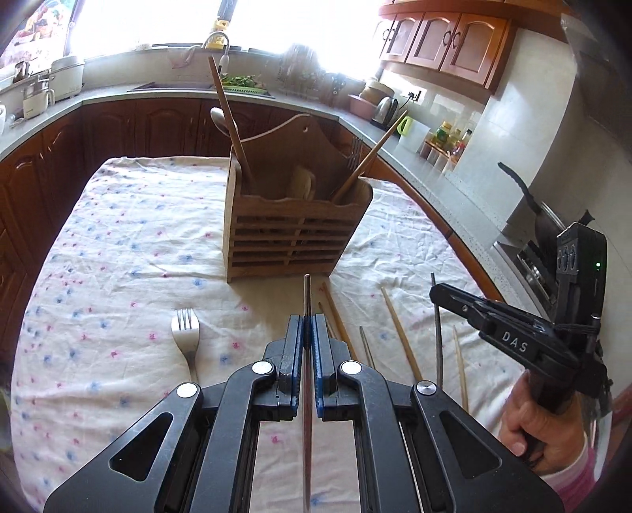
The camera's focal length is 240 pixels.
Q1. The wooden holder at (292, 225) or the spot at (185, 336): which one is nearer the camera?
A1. the spot at (185, 336)

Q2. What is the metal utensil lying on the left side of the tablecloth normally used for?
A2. Eating food

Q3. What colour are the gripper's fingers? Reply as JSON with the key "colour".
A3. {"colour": "black"}

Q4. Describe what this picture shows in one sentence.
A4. A black gripper holds a thin stick over a table with a patterned white cloth, a wooden utensil holder, a fork and several chopsticks in a kitchen, while a hand grips another black handheld device on the right.

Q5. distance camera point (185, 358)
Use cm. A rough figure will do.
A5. around 19 centimetres

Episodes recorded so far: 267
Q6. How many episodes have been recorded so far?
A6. 267 episodes

